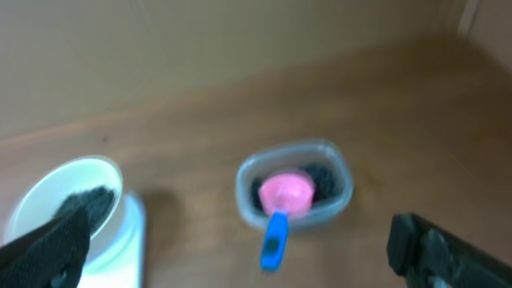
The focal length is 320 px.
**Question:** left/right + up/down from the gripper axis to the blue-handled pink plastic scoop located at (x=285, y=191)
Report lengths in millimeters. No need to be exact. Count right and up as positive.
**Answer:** 58, -233

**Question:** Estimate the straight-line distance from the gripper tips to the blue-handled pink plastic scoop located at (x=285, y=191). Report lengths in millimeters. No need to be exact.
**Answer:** 390

